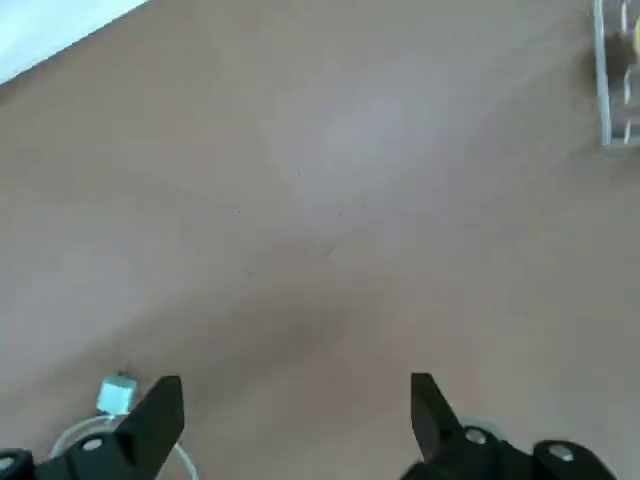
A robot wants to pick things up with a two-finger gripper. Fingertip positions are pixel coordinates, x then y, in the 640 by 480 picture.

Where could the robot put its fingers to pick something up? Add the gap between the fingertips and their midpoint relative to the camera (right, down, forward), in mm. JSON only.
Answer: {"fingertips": [[100, 385], [142, 398]], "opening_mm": 67, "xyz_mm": [-301, 227, 579]}

